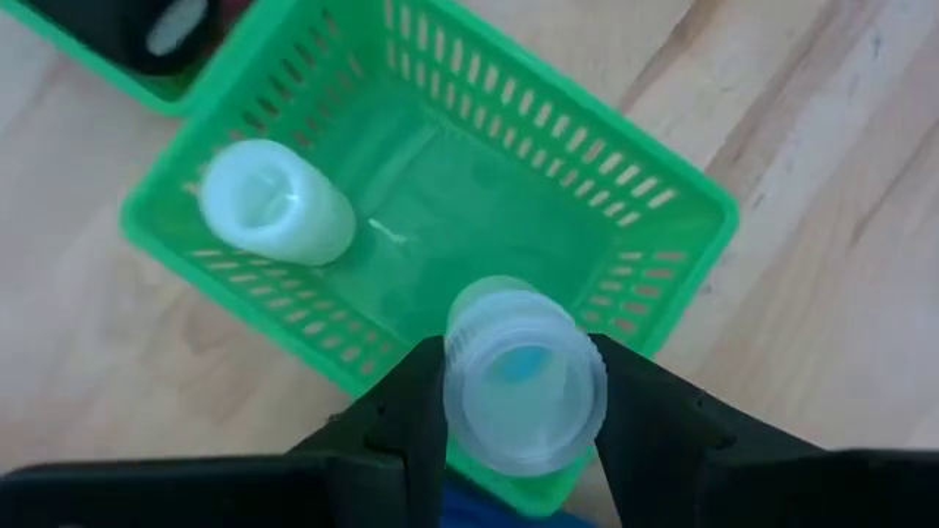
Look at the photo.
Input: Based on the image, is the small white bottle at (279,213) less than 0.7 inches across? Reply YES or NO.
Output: NO.
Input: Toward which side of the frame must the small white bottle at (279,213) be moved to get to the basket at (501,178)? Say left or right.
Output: Right.
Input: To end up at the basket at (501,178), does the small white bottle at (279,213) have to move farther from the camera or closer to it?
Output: Farther.
